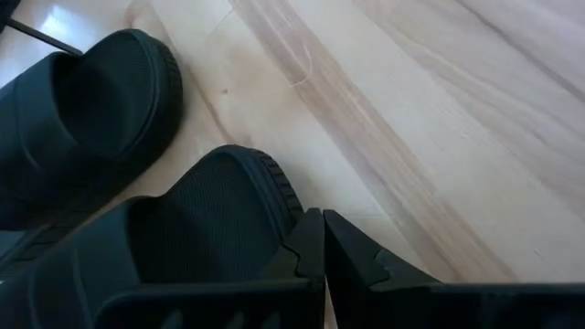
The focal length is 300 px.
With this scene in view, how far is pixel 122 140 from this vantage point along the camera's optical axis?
16.5 centimetres

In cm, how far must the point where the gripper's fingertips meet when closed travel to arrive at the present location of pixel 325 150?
3.2

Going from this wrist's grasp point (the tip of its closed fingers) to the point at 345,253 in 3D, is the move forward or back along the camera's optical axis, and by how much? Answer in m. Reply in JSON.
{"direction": "back", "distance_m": 0.037}

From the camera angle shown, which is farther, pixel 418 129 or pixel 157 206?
pixel 157 206

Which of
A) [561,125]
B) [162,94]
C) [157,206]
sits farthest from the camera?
[162,94]

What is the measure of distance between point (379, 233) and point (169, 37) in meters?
0.176

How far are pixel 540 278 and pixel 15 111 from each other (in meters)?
0.247

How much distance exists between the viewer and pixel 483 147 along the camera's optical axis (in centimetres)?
10.1

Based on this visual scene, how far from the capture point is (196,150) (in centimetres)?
16.3

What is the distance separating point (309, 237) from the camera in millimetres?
80

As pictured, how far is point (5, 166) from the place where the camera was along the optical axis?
156 millimetres

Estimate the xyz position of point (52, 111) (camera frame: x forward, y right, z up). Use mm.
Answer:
(155, -128, 30)

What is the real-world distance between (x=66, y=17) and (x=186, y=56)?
179mm

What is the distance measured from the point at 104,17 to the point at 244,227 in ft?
0.750

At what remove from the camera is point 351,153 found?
0.122m

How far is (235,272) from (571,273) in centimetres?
10.8

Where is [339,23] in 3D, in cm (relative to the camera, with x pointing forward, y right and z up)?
(13.4, 2.0, 6.6)

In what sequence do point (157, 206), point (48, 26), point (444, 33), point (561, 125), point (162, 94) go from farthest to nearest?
1. point (48, 26)
2. point (162, 94)
3. point (157, 206)
4. point (444, 33)
5. point (561, 125)

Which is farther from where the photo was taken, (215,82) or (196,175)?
(215,82)

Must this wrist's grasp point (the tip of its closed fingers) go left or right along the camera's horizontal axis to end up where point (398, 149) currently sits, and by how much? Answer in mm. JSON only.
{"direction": "right", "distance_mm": 30}

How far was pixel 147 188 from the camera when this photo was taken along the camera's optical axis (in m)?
0.176

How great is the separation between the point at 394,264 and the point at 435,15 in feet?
0.331

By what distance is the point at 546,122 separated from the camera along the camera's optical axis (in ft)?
0.307

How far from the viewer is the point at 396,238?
0.357ft

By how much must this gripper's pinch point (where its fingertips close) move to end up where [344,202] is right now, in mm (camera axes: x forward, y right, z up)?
(10, 10, 5)

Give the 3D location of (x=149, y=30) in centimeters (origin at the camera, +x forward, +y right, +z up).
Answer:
(20.3, -10.1, 9.5)

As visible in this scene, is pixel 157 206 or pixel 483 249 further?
pixel 157 206
